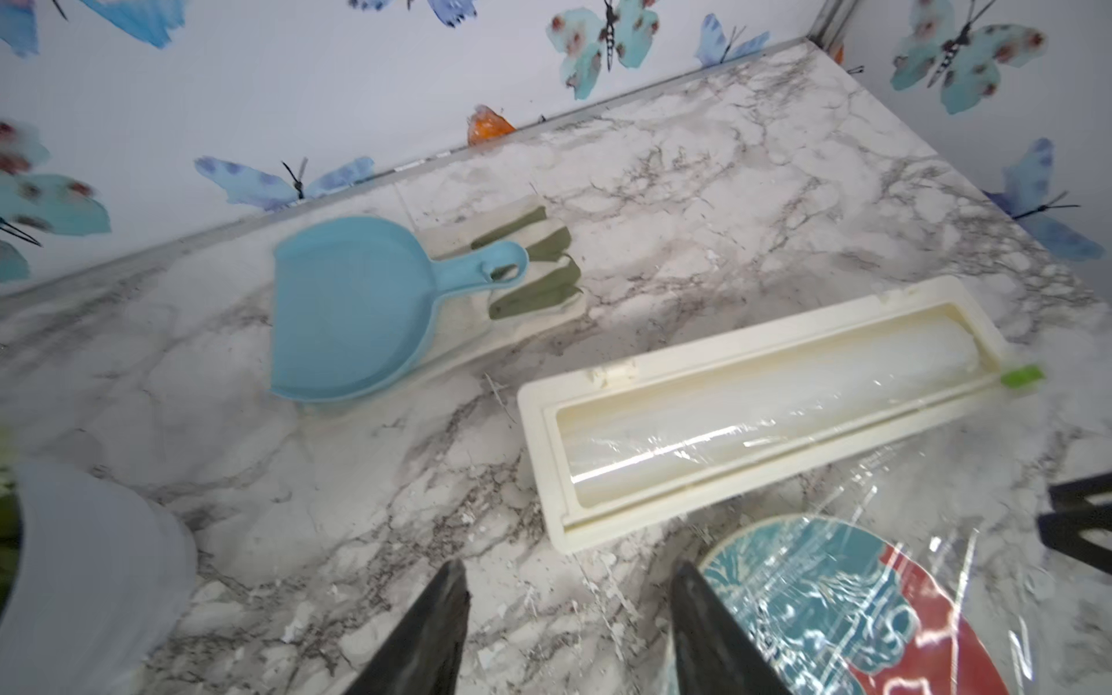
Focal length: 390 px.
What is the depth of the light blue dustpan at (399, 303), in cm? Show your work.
Actual span ≈ 12.4 cm
Edge pixels: (398, 378), (401, 227)
Apparent span = √((401 - 398)² + (378 - 227)²) = 151 px
Distance = focal length × actual span / apparent span = 390 × 12.4 / 151 = 32.0 cm
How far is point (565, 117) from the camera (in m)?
0.454
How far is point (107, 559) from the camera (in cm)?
20.0
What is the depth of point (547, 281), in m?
0.345
